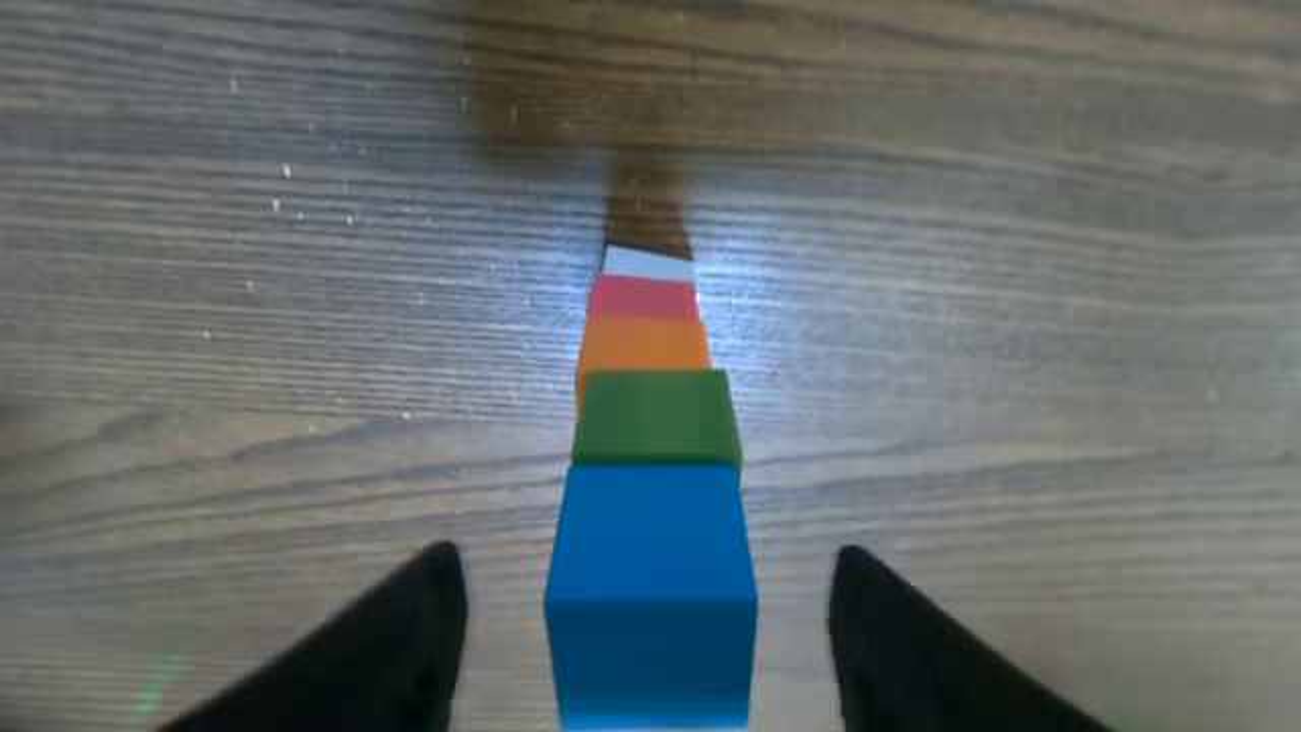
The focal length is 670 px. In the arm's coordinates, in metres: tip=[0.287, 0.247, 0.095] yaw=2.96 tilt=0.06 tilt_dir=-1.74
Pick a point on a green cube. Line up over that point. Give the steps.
Green cube: at (655, 419)
Spot straight below the gripper: (649, 577)
Offset right in the picture ≈ 0.000 m
Offset up in the picture ≈ 0.014 m
Picture right, in the arm's axes = (cos(yaw), sin(yaw)) = (cos(2.96), sin(2.96)) = (-0.984, 0.181)
Picture up, in the arm's axes = (-sin(yaw), cos(yaw)) = (-0.181, -0.984)
Move = offset right × picture right + offset up × picture up = 0.000 × (-0.984, 0.181) + 0.014 × (-0.181, -0.984) = (-0.003, -0.014) m
Target = tip + move = (0.287, 0.247) + (-0.003, -0.014) = (0.284, 0.233) m
Length of the move = √((-0.003)² + (-0.014)²) = 0.014 m
Lined up before the move (within 0.02 m)? 0.014 < 0.02, so yes
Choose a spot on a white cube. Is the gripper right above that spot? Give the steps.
White cube: at (651, 265)
Spot straight below the gripper: (649, 577)
Offset right in the picture ≈ -0.001 m
Offset up in the picture ≈ 0.018 m
Picture right, in the arm's axes = (cos(yaw), sin(yaw)) = (cos(2.96), sin(2.96)) = (-0.984, 0.181)
Picture up, in the arm's axes = (-sin(yaw), cos(yaw)) = (-0.181, -0.984)
Move = offset right × picture right + offset up × picture up = -0.001 × (-0.984, 0.181) + 0.018 × (-0.181, -0.984) = (-0.002, -0.018) m
Target = tip + move = (0.287, 0.247) + (-0.002, -0.018) = (0.285, 0.229) m
Length of the move = √((-0.002)² + (-0.018)²) = 0.018 m
Lined up (within 0.02 m)? 0.018 < 0.02, so yes
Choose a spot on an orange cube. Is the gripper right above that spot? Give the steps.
Orange cube: at (647, 346)
Spot straight below the gripper: (649, 577)
Offset right in the picture ≈ -0.002 m
Offset up in the picture ≈ 0.016 m
Picture right, in the arm's axes = (cos(yaw), sin(yaw)) = (cos(2.96), sin(2.96)) = (-0.984, 0.181)
Picture up, in the arm's axes = (-sin(yaw), cos(yaw)) = (-0.181, -0.984)
Move = offset right × picture right + offset up × picture up = -0.002 × (-0.984, 0.181) + 0.016 × (-0.181, -0.984) = (-0.001, -0.016) m
Target = tip + move = (0.287, 0.247) + (-0.001, -0.016) = (0.286, 0.231) m
Length of the move = √((-0.001)² + (-0.016)²) = 0.016 m
Lined up (within 0.02 m)? 0.016 < 0.02, so yes
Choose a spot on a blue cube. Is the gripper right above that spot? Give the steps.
Blue cube: at (651, 592)
Spot straight below the gripper: (649, 577)
Offset right in the picture ≈ 0.001 m
Offset up in the picture ≈ 0.007 m, ignoring height (the point only appears below the landing spot because of the viewpoint)
Picture right, in the arm's axes = (cos(yaw), sin(yaw)) = (cos(2.96), sin(2.96)) = (-0.984, 0.181)
Picture up, in the arm's axes = (-sin(yaw), cos(yaw)) = (-0.181, -0.984)
Move = offset right × picture right + offset up × picture up = 0.001 × (-0.984, 0.181) + 0.007 × (-0.181, -0.984) = (-0.002, -0.007) m
Target = tip + move = (0.287, 0.247) + (-0.002, -0.007) = (0.285, 0.240) m
Length of the move = √((-0.002)² + (-0.007)²) = 0.007 m
Lined up (within 0.02 m)? 0.007 < 0.02, so yes
